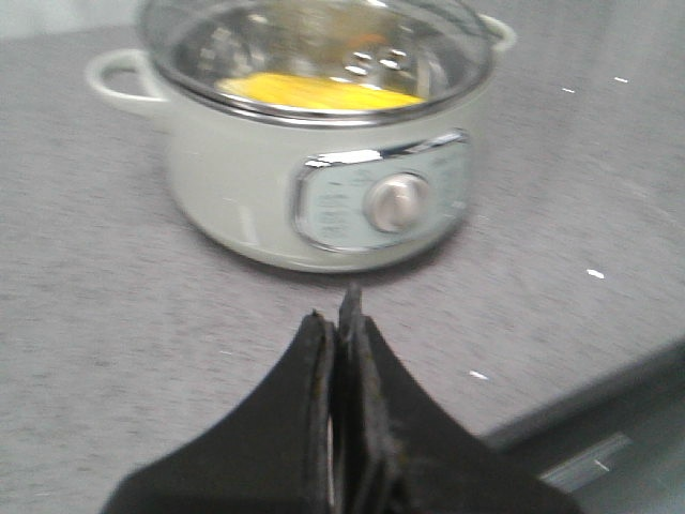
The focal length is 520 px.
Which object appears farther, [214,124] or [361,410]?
[214,124]

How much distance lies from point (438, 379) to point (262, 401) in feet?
0.86

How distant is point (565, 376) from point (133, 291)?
28.9cm

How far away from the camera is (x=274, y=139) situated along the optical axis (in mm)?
288

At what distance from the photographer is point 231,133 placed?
0.29 metres

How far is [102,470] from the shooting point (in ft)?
0.91

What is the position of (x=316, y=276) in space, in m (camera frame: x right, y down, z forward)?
(-0.020, 0.032, 0.379)

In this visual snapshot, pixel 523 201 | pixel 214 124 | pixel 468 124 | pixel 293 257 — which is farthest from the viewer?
pixel 523 201

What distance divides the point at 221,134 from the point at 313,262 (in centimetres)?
10.2

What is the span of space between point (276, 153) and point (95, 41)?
0.47 m

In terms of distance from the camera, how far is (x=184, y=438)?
29.0cm

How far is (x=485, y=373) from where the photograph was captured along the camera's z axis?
328 millimetres

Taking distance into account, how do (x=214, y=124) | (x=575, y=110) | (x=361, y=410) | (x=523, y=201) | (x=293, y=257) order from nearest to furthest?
(x=361, y=410), (x=214, y=124), (x=293, y=257), (x=523, y=201), (x=575, y=110)

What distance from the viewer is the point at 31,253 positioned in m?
0.38

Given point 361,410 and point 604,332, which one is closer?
point 361,410

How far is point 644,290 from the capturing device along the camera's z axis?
383mm

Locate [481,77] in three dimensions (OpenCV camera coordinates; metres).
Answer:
(0.085, -0.096, 0.326)

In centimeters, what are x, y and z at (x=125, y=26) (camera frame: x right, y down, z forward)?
(-27.5, -26.2, 67.0)

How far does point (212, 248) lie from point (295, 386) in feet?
1.07

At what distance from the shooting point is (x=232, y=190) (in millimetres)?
322

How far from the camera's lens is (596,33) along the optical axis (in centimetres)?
71.8

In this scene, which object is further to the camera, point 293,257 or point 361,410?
point 293,257

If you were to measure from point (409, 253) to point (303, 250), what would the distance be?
0.257ft
